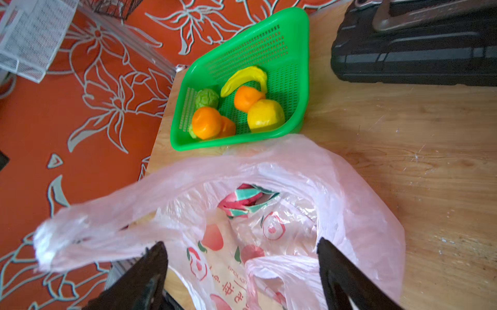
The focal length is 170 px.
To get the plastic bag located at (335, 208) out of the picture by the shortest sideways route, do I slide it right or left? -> right
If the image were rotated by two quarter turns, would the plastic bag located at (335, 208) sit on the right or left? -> left
